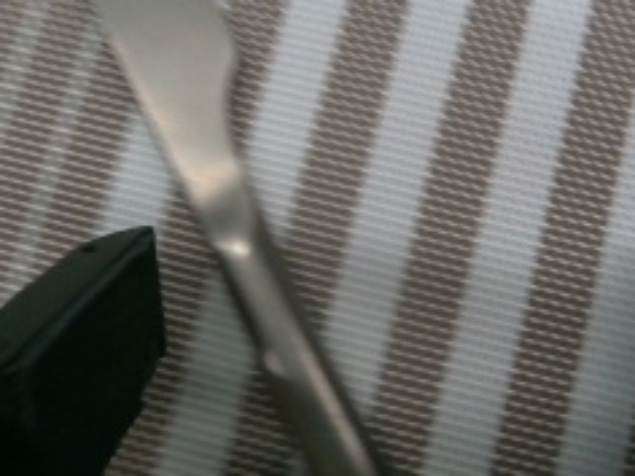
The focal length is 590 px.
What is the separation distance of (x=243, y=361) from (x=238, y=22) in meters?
0.06

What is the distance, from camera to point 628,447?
9.9cm

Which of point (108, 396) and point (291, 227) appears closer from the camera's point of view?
point (108, 396)

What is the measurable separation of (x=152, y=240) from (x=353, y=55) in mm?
52

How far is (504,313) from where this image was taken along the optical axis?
10.2 cm

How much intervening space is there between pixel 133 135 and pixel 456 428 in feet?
0.26

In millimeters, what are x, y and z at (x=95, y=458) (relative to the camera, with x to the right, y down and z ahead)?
(-26, 26, 73)

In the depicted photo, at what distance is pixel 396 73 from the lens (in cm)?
10.8

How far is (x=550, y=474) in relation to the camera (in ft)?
0.33

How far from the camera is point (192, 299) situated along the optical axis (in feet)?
0.35

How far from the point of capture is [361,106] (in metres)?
0.11

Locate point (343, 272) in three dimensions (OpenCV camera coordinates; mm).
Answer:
(5, 6, 106)

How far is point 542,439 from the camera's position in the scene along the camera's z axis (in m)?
0.10

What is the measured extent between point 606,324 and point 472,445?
3.2 cm

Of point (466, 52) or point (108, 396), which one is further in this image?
point (466, 52)

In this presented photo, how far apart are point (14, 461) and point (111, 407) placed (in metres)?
0.01

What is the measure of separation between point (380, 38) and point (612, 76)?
0.04 m

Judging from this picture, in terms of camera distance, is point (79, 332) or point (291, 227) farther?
point (291, 227)

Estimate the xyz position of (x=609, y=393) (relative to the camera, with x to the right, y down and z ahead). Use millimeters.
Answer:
(51, 27, 100)

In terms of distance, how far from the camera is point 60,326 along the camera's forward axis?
0.216 feet

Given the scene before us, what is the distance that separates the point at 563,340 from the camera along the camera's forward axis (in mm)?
101
